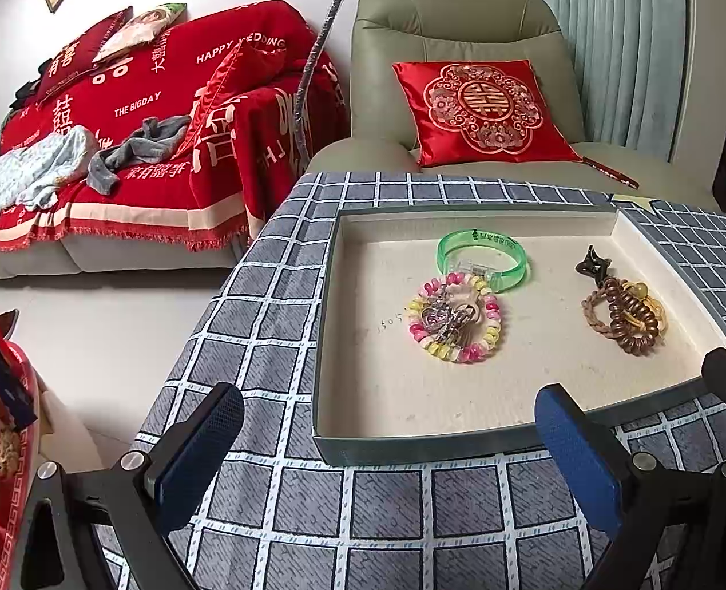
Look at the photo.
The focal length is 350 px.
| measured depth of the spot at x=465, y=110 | 746 millimetres |
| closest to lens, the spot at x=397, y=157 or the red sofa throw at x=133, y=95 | the spot at x=397, y=157 |
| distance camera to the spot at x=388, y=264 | 291 millimetres |
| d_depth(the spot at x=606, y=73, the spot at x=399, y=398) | 616 millimetres |
